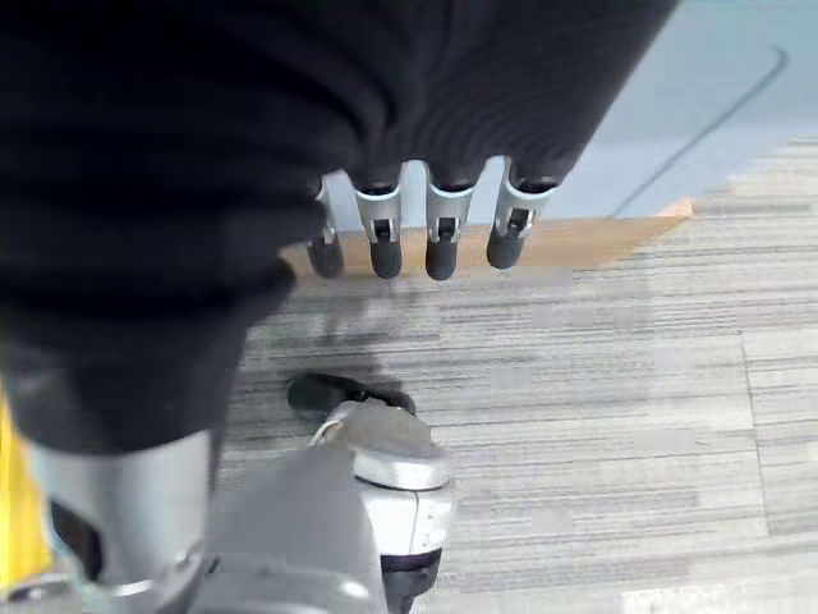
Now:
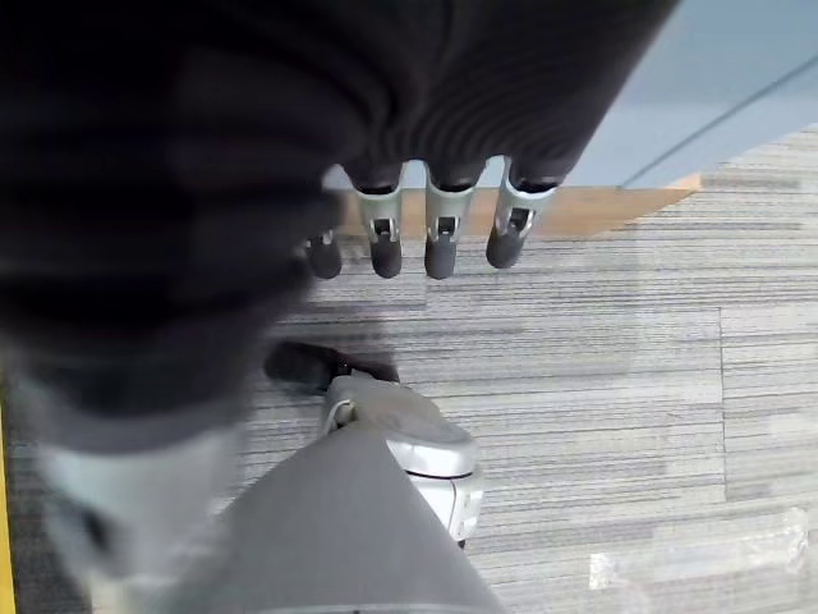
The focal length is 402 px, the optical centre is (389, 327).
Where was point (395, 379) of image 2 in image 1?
[409, 406]
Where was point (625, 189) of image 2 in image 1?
[617, 219]
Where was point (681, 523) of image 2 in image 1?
[721, 560]
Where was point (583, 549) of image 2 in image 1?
[614, 586]
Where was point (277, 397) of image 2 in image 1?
[299, 425]
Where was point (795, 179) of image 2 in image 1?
[806, 203]
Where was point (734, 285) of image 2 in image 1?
[753, 309]
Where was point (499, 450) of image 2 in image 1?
[518, 480]
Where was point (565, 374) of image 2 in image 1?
[582, 401]
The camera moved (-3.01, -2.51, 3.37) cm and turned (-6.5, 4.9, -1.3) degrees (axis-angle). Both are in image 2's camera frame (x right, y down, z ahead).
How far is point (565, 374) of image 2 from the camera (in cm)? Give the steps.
In image 1: (582, 401)
Lens distortion: small
Without the rotation = (582, 401) rotated by (6.5, -4.9, 1.3) degrees = (538, 357)
Disparity in x = 538 - 565 = -27 px
Pixels from centre = 538 - 389 = 149 px
Depth = (focal length × move right - pixels from centre × move ahead) / disparity = (402 × (-3.01) - 149 × 3.37) / (-27) = (-1210.02 - 502.13) / (-27) = -1712.15 / (-27) = 63.4 cm
